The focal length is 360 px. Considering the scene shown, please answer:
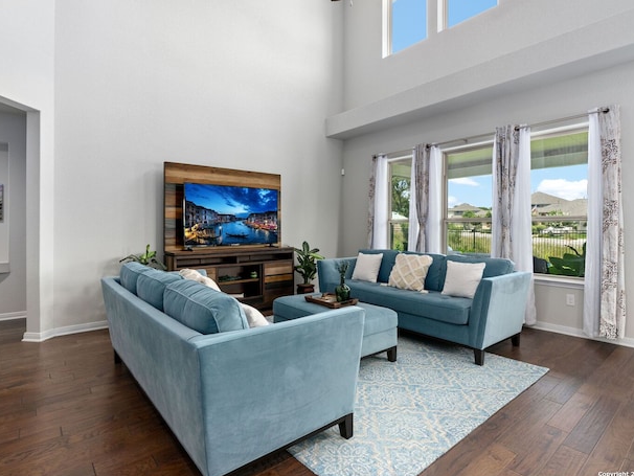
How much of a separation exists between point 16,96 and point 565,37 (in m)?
5.45

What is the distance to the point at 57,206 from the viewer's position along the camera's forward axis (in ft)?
13.1

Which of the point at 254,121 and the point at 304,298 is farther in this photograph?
the point at 254,121

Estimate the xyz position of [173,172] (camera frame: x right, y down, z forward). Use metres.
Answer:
(-1.86, -0.85, 4.63)

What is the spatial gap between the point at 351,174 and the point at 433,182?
1.76 metres

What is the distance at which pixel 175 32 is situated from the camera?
4.77m

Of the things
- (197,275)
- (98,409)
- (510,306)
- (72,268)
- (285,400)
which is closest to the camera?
(285,400)

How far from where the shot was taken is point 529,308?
4.27m

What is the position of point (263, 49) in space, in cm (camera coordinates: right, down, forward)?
(-85, -296, 562)

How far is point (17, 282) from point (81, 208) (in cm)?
155

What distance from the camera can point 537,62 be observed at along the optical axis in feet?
12.6

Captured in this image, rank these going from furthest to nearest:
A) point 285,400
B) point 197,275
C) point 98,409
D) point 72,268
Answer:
point 72,268 > point 197,275 > point 98,409 > point 285,400

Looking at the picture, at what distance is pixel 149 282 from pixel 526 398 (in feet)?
8.82

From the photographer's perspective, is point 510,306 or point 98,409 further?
point 510,306

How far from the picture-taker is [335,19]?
21.6 feet

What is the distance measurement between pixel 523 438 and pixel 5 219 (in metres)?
5.93

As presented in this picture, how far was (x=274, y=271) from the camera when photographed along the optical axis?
5.30 m

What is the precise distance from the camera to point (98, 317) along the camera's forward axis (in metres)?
4.32

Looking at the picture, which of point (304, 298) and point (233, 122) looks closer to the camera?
point (304, 298)

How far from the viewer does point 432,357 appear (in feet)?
10.9

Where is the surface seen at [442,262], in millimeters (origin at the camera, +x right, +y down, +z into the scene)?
(1459, 280, 4228)

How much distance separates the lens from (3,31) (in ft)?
10.8

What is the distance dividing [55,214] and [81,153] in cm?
76
